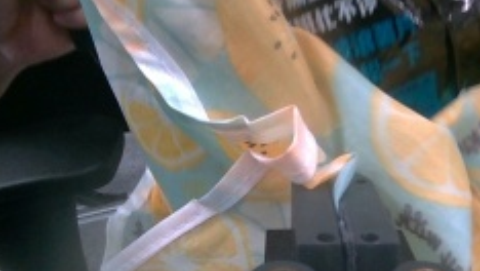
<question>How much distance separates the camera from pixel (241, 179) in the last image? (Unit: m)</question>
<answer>0.133 m</answer>
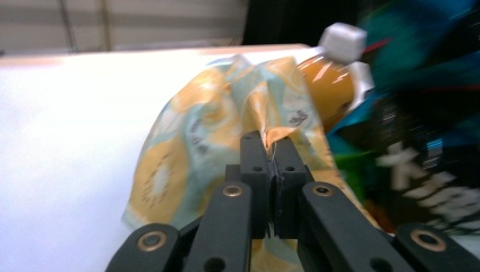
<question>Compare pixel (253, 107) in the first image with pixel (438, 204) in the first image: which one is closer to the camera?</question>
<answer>pixel (438, 204) in the first image</answer>
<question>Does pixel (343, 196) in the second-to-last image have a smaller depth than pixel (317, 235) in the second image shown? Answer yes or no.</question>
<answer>no</answer>
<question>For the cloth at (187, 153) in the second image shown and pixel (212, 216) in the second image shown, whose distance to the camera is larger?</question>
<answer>the cloth at (187, 153) in the second image shown</answer>
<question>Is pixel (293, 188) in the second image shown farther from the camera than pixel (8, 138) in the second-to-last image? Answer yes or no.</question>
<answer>no</answer>
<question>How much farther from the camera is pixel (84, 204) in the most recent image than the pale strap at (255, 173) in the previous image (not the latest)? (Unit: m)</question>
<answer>0.077 m</answer>
